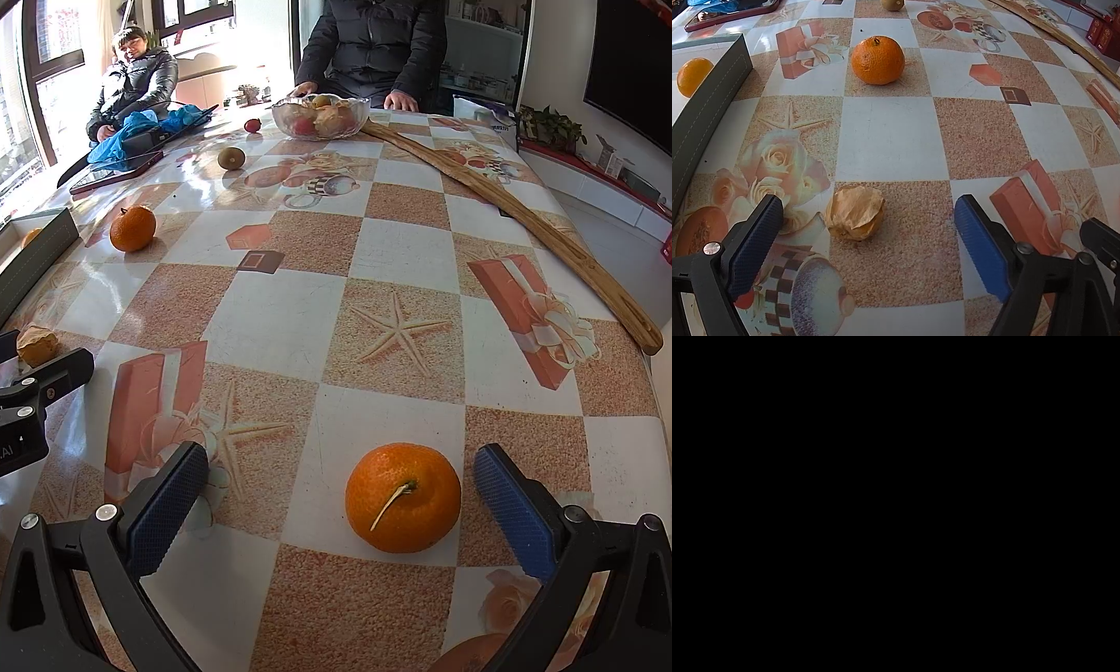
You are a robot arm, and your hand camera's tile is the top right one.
- Give your best guess for how wide the mandarin at (x=877, y=59) is. Tell me briefly.
- Close to 0.038 meters.
- Camera-to-husk fruit at (x=856, y=211) range? Tell me briefly.
- Maybe 0.098 meters.
